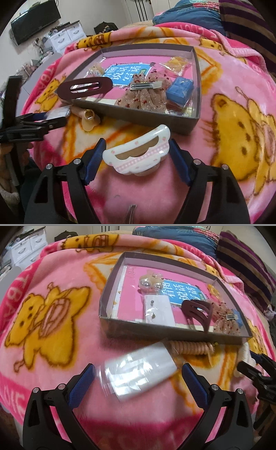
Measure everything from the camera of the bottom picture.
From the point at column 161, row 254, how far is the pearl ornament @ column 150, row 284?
0.278 meters

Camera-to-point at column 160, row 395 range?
0.105 meters

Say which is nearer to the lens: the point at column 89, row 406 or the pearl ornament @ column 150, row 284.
the point at column 89, row 406

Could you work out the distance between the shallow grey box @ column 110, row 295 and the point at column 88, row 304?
0.047 meters

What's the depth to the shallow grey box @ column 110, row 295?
0.142 meters

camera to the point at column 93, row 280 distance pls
0.186 meters

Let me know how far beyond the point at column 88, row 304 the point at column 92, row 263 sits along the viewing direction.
0.067 meters

